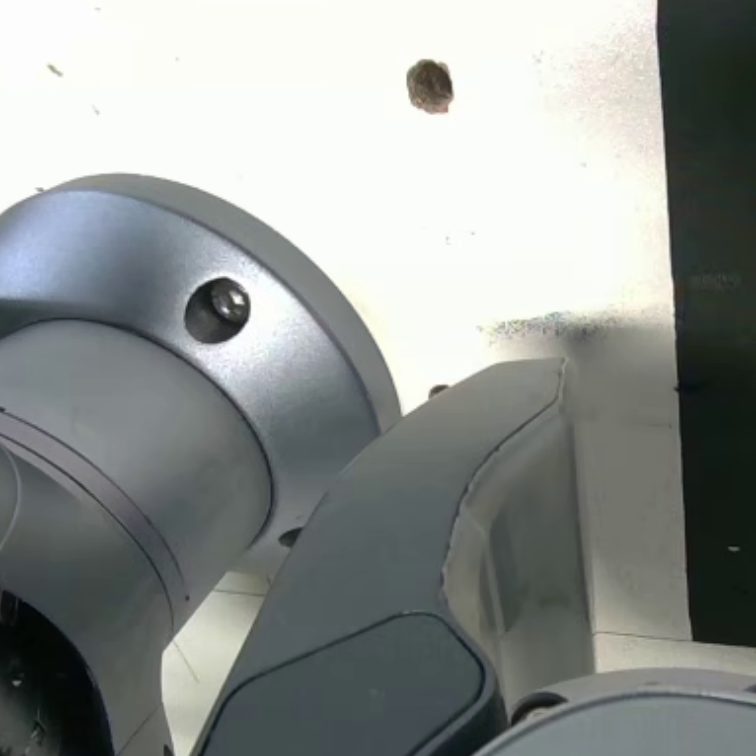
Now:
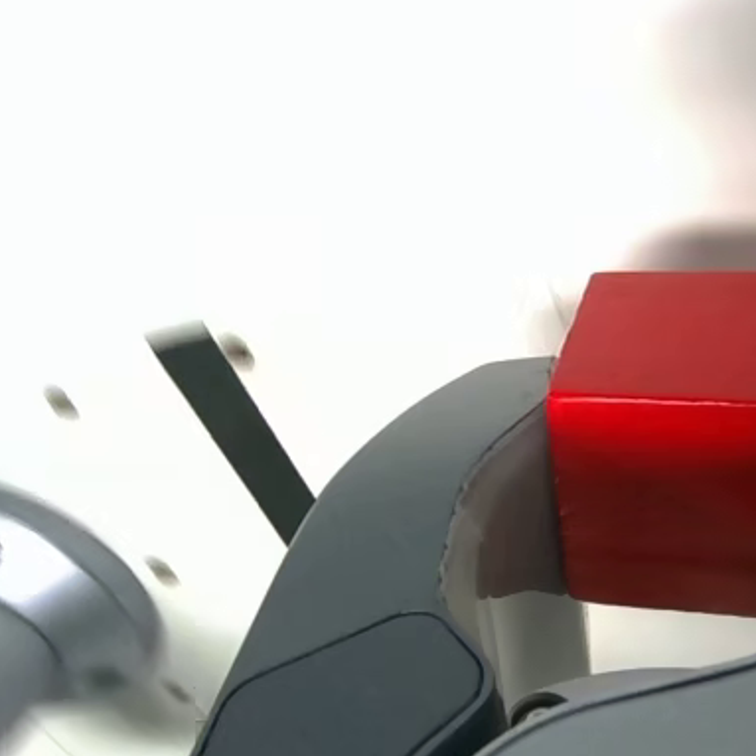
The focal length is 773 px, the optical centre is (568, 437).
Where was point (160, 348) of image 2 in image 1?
[677, 11]
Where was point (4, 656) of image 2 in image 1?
[223, 476]
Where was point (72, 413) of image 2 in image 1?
[444, 108]
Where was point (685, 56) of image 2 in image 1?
out of view
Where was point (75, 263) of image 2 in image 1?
out of view
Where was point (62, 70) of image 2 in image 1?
out of view
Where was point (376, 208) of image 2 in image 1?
out of view
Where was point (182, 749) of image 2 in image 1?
hidden
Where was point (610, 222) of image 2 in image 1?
out of view
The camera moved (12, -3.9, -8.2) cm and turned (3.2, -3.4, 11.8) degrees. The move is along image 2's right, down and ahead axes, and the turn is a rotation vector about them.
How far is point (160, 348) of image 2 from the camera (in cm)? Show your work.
Match in image 1: (677, 11)
Lens distortion: small
With the camera's turn undone = (677, 11) rotated by (-3.2, 3.4, -11.8) degrees = (637, 45)
Disparity in x = 637 - 160 = 477 px
Pixels from centre = 637 - 568 = 69 px
Depth = (focal length * move right - pixels from centre * move ahead) / disparity = (773 * 12 - 69 * (-8.2)) / 477 = (9276 - (-565.8)) / 477 = 9841.8 / 477 = 20.6 cm
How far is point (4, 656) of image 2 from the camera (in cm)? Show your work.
Match in image 1: (223, 476)
Lens distortion: too large to triangulate
Estimated depth ~ 23.8 cm
